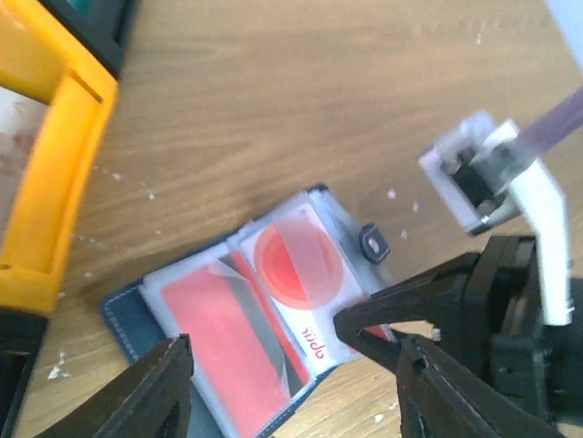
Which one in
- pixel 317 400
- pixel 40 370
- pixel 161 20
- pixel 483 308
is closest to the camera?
pixel 483 308

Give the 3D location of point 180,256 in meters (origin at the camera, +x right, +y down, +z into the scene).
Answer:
(-0.063, 0.021, 0.229)

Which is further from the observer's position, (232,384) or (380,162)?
(380,162)

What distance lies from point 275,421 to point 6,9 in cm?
22.5

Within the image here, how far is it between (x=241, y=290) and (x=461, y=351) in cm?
11.4

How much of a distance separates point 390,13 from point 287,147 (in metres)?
0.183

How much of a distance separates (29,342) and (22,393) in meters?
0.020

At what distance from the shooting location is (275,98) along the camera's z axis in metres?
0.285

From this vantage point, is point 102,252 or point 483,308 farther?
point 102,252

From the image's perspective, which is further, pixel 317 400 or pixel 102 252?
pixel 317 400

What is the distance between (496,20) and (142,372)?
496 mm

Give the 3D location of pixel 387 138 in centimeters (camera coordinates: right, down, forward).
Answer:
(7.5, -6.3, 31.8)

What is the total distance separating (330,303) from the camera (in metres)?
0.225

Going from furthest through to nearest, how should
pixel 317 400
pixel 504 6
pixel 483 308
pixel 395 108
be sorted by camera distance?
pixel 504 6 → pixel 395 108 → pixel 317 400 → pixel 483 308

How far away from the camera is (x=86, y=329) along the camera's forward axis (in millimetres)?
200

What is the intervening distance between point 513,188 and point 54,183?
0.606 ft

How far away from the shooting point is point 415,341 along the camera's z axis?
0.089 m

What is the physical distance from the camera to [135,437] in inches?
2.71

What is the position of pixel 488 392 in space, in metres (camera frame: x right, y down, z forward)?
(0.032, 0.028, 0.066)

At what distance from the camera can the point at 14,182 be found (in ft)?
0.639

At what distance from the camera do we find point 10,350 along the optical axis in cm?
15.4

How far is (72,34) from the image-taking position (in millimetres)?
186

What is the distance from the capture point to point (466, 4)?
41.5 cm
